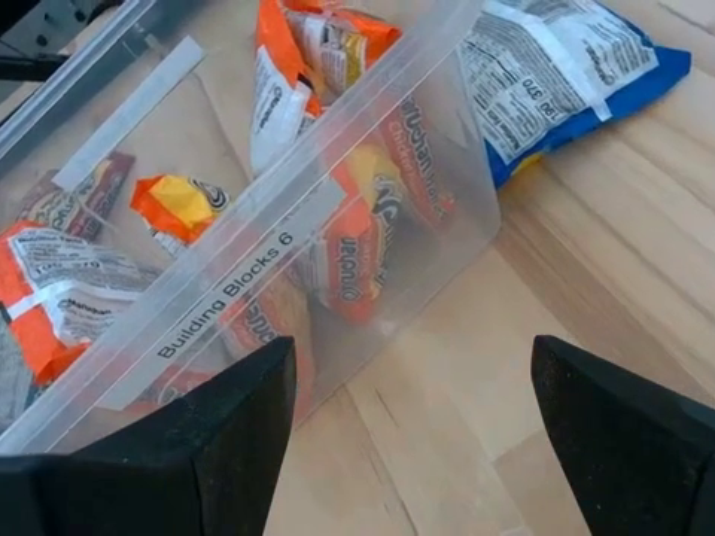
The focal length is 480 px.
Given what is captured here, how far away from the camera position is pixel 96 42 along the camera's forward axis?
0.819ft

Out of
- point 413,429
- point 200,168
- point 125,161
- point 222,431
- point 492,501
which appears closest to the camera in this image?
point 222,431

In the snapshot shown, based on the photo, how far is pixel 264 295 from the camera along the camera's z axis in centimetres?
17.6

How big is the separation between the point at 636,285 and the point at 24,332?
0.873ft

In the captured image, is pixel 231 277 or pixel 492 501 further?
pixel 492 501

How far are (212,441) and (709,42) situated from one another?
0.33 metres

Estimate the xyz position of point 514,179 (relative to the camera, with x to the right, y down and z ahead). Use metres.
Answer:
(0.091, -0.051, 0.278)

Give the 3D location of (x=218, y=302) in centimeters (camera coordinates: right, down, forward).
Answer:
(-4.5, 1.1, 15.7)

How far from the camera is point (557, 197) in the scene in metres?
0.26

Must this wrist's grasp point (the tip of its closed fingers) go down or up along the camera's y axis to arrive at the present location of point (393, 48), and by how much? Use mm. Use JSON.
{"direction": "up", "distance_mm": 84}

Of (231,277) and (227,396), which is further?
(231,277)

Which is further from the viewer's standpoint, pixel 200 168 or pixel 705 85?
pixel 200 168

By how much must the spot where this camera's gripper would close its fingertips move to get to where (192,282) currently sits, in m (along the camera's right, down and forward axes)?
(-0.063, -0.015, 0.037)

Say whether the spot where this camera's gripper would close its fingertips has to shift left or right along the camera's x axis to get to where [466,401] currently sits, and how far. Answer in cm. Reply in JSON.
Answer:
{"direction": "right", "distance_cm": 4.0}

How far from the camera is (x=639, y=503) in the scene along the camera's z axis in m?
0.07

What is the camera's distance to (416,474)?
0.761 feet

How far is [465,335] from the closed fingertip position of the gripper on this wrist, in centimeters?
14.9

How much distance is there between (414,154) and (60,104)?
0.632 ft

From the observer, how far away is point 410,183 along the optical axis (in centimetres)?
20.1

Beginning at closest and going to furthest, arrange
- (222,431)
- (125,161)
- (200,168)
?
(222,431) < (125,161) < (200,168)

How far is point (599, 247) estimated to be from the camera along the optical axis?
0.784ft

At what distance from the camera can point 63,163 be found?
268 millimetres

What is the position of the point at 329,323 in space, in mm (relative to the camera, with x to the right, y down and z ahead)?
(-13, 26, 226)

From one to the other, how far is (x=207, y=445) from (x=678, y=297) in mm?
224

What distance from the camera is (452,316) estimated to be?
0.26m

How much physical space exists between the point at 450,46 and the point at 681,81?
0.628ft

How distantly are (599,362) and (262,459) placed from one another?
63mm
